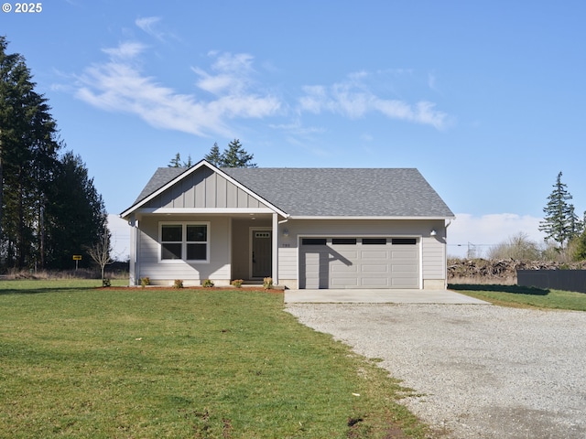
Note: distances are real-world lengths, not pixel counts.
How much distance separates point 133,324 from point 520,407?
8.11 m

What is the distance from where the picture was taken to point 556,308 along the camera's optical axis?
55.4 ft

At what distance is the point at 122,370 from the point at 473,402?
14.2 ft

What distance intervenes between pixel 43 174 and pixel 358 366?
36.6 m

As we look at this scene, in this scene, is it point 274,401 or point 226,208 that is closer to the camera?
point 274,401

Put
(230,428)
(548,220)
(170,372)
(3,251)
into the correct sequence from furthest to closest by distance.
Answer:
(548,220)
(3,251)
(170,372)
(230,428)

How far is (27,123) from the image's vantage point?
37031mm

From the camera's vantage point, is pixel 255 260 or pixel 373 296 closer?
pixel 373 296

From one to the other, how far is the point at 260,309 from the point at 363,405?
9126 millimetres

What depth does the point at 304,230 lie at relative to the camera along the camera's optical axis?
21.3 m

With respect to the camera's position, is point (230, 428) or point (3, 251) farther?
point (3, 251)

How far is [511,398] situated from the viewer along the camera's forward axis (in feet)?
21.0

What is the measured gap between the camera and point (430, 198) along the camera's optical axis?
2273cm

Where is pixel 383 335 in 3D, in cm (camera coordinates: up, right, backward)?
(-230, 179, -1111)

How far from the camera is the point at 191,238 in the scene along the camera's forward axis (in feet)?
70.3

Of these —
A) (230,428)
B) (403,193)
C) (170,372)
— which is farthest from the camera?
(403,193)

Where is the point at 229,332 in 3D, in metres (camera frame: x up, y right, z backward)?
(-2.21, -1.24, -10.91)

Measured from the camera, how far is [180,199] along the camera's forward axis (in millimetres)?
19953

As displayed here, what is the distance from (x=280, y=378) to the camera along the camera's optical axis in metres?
7.08

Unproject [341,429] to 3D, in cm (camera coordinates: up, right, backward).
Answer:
(-196, 46, -520)

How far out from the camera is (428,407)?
6008 mm

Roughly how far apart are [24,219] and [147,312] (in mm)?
30598

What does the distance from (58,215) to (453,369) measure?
119 feet
